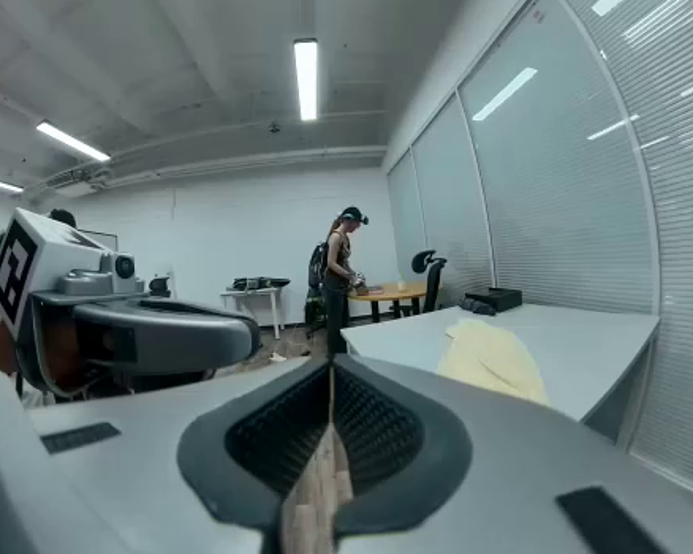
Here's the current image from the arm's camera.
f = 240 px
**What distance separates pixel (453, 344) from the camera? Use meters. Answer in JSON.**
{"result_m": 0.858}

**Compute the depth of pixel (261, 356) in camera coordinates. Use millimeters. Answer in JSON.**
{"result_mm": 2679}

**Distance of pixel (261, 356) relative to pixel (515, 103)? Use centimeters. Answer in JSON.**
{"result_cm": 323.9}

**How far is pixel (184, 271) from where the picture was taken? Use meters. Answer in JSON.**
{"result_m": 3.429}

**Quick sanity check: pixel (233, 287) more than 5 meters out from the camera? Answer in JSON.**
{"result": false}

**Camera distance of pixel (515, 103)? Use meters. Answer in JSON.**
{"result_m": 1.038}

